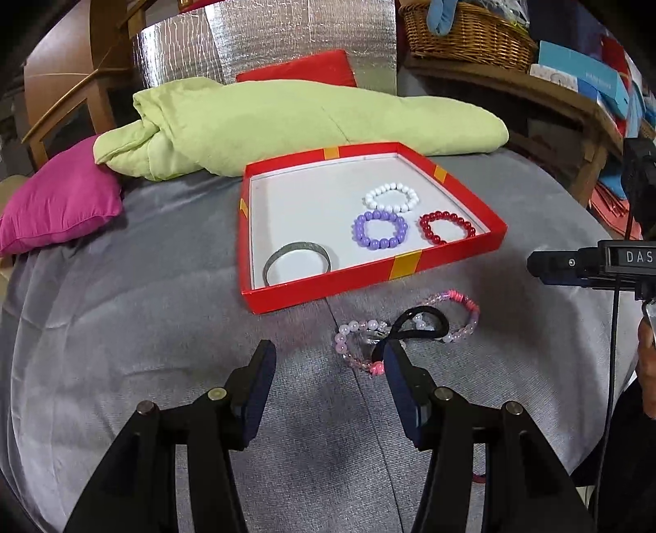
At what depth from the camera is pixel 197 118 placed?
0.298 metres

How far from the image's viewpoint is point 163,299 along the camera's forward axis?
223 mm

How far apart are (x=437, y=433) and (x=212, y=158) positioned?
42.7cm

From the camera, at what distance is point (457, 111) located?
0.389 metres

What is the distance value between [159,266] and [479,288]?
1.162 feet

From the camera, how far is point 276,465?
0.411ft

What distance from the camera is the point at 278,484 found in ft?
0.383

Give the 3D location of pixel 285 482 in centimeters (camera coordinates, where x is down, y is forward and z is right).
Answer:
(12.4, 11.8, -2.6)

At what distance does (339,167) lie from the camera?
368 millimetres

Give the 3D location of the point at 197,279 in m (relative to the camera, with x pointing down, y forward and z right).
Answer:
(-0.003, 0.240, -0.137)

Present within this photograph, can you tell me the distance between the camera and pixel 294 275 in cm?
22.8

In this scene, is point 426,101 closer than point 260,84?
No

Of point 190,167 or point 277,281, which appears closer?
point 277,281

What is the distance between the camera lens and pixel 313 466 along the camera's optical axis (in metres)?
0.124

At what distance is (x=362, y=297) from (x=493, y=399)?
5.29 inches

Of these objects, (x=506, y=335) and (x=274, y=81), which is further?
(x=274, y=81)

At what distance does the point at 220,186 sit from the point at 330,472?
446 mm
